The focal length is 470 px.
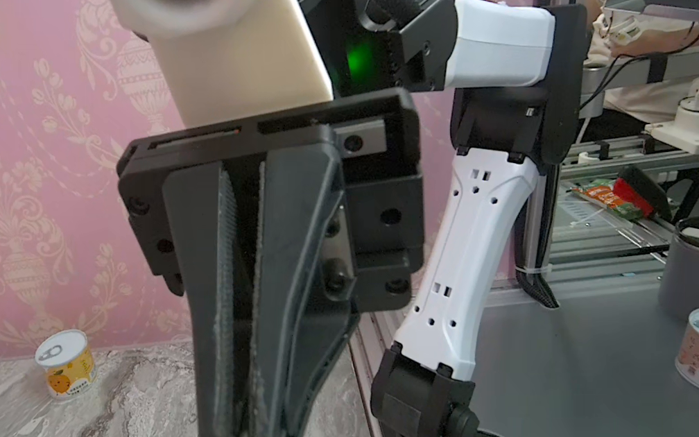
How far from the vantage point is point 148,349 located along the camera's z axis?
2.279 feet

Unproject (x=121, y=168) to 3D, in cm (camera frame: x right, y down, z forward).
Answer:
(-7.9, -1.6, 14.9)

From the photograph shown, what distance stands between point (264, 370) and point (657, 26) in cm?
72.9

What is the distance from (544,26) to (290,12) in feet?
1.179

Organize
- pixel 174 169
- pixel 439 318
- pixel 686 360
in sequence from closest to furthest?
pixel 174 169 < pixel 439 318 < pixel 686 360

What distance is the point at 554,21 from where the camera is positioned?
0.440 meters

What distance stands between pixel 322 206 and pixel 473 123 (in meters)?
0.379

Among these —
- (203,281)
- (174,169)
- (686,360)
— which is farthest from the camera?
(686,360)

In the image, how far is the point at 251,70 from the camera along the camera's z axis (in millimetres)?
141

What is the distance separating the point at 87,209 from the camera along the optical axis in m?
0.666

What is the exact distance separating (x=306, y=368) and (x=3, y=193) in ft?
2.378

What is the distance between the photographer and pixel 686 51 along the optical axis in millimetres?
704

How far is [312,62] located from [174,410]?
22.77 inches

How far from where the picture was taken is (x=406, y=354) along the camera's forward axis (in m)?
0.460

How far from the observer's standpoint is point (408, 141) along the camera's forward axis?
154mm

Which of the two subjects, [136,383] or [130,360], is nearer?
[136,383]

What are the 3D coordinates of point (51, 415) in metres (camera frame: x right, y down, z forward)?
(-0.418, 0.262, 0.576)

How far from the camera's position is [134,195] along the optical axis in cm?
14.1

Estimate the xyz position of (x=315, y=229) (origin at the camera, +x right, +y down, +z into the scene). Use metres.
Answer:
(-0.010, 0.003, 0.122)

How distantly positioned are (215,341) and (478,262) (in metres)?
0.381

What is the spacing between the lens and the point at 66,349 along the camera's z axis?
0.603 meters

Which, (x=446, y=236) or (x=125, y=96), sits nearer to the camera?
(x=446, y=236)

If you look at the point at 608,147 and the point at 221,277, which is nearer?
the point at 221,277
